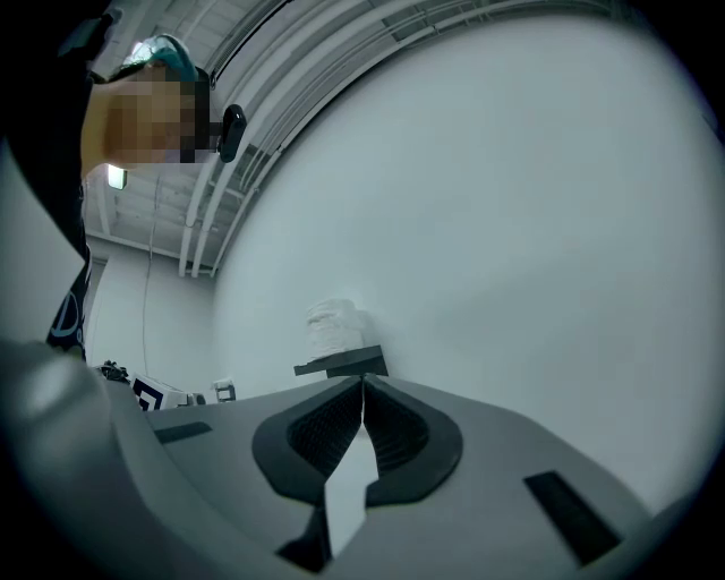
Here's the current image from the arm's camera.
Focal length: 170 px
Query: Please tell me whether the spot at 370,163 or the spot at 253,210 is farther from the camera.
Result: Probably the spot at 253,210.
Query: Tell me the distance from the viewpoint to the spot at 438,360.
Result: Its depth is about 25.2 cm.
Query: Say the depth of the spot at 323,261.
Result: I'd say 47.5 cm.
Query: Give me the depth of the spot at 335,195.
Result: 50.7 cm or so.
